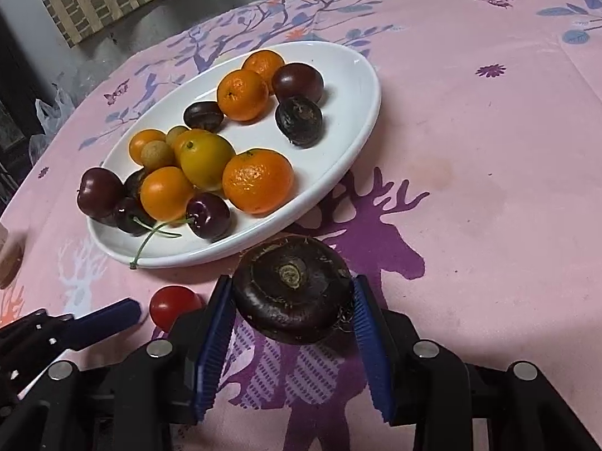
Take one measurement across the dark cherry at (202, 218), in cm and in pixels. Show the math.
Actual size ≈ 2.6 cm
Endpoints: (189, 225), (227, 206)
Apparent size = √((227 - 189)² + (225 - 206)²) = 42 px
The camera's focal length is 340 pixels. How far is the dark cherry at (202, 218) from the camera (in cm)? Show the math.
Distance = focal length × actual size / apparent size = 340 × 2.6 / 42 = 21.0 cm
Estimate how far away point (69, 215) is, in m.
0.328
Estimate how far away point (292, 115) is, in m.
0.232
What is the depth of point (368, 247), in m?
0.177
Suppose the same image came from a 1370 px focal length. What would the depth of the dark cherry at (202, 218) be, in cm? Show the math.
Distance = focal length × actual size / apparent size = 1370 × 2.6 / 42 = 84.8 cm
